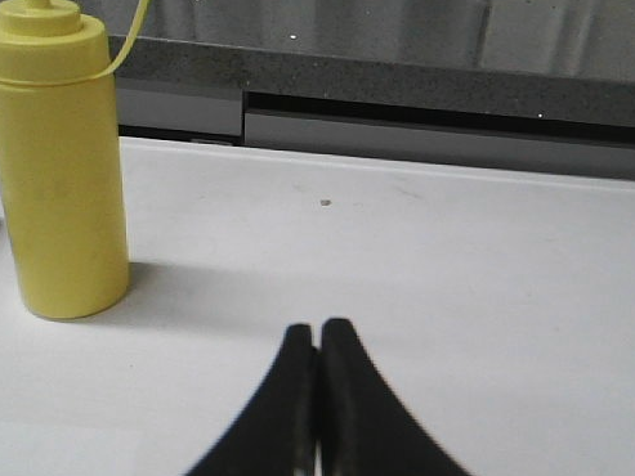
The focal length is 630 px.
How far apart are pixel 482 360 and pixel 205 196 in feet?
0.830

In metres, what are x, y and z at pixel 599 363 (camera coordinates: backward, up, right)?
(-0.378, -0.073, 0.164)

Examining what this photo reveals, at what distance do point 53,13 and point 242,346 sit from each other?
200 mm

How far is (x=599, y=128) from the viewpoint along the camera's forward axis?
58.5 centimetres

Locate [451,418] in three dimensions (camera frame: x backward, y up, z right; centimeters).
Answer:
(-33.3, -9.2, 6.9)

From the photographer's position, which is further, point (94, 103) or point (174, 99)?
point (174, 99)

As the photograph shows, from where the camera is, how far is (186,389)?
337 mm

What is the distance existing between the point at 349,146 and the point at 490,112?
0.429ft

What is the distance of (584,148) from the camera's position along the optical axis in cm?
58.3

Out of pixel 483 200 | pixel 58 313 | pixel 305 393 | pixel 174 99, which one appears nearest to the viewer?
pixel 305 393

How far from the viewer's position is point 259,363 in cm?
35.7

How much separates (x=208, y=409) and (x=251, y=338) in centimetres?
5.6

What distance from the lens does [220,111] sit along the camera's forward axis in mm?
584

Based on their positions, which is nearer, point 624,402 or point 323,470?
point 323,470

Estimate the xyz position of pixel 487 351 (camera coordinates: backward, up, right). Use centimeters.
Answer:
(-37.8, -6.6, 10.0)

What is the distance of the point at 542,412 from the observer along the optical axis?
13.43 inches

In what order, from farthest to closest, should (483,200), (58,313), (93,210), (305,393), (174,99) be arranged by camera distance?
1. (174,99)
2. (483,200)
3. (58,313)
4. (93,210)
5. (305,393)

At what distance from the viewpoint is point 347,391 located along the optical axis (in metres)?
0.091

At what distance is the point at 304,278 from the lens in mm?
426

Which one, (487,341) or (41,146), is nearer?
(41,146)

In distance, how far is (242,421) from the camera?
8.4 centimetres

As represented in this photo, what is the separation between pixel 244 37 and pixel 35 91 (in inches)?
11.77
